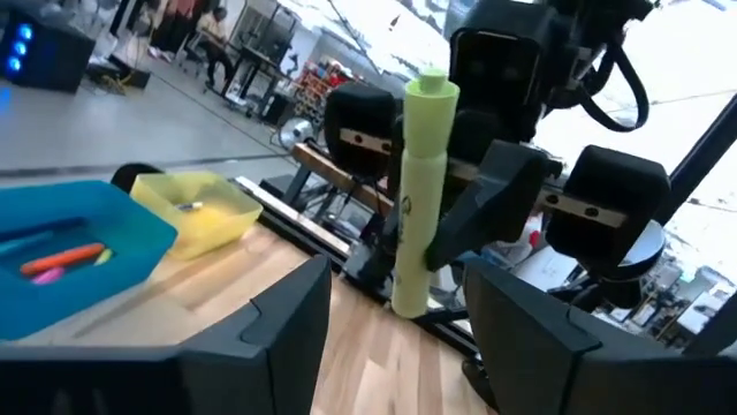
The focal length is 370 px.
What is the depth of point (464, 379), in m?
0.663
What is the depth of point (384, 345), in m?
0.615
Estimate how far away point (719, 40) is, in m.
3.033
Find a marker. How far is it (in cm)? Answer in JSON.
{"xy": [417, 197], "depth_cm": 15.1}
